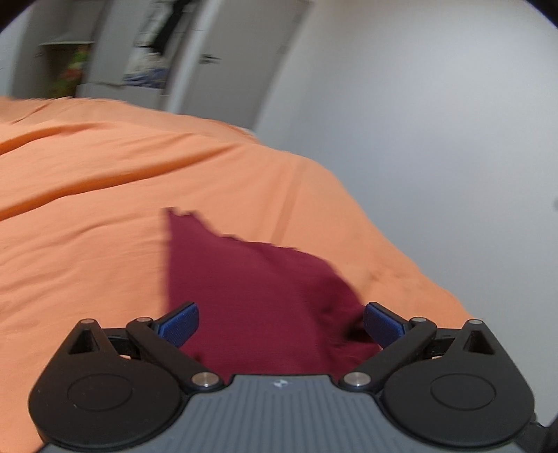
estimated depth of the spot at x=396, y=50	147 cm
Distance (the spot at x=72, y=214, the spot at x=396, y=50)	221 cm
farther target (the spot at x=384, y=71, the spot at x=177, y=164)	the spot at x=384, y=71
est. distance the spot at x=190, y=111 to the spot at x=425, y=264	256 cm
distance to the spot at x=190, y=111 minus distance to the spot at x=72, y=214	212 cm
the spot at x=425, y=264 camera depth	136 cm
